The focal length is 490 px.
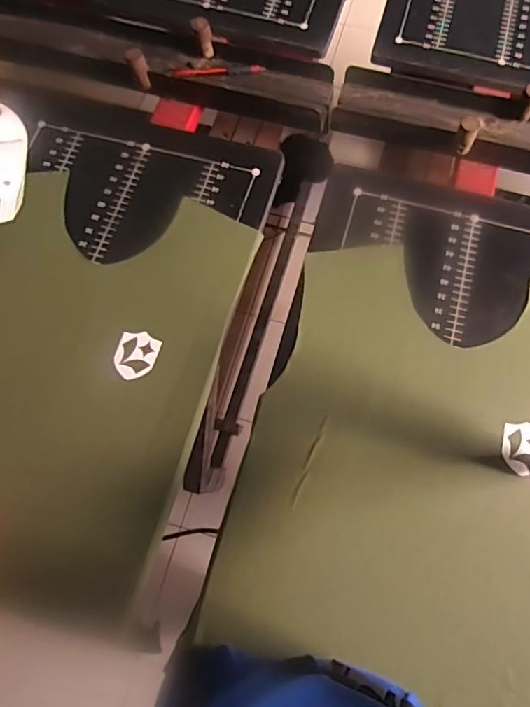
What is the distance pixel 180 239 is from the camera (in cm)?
64.3

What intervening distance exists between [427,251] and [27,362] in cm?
50.8

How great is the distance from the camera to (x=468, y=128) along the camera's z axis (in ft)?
1.91

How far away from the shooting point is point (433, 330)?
581 millimetres

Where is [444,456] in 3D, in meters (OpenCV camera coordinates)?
(0.205, 0.114, 0.552)

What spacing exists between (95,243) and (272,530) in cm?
41.0

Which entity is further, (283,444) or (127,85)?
(127,85)

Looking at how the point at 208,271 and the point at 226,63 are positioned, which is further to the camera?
the point at 226,63

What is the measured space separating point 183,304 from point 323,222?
20.9 cm

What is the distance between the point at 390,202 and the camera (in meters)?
0.63

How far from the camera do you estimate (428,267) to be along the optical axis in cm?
60.1

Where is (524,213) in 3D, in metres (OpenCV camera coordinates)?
(0.344, -0.187, 0.601)

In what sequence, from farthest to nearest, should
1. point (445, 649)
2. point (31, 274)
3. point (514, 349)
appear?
1. point (31, 274)
2. point (514, 349)
3. point (445, 649)

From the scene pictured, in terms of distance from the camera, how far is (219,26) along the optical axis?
0.71 meters

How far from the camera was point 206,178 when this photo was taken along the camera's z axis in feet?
2.12

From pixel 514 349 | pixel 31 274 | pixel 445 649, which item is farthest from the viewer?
pixel 31 274

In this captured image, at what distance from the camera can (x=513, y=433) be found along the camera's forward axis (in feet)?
1.78

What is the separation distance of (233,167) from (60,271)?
0.25 m

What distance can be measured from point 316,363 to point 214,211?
0.24 metres

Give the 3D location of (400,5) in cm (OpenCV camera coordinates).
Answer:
(21.0, -54.2, 69.4)

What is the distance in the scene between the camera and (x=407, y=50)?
2.215 ft

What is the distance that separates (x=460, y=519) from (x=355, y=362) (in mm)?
205
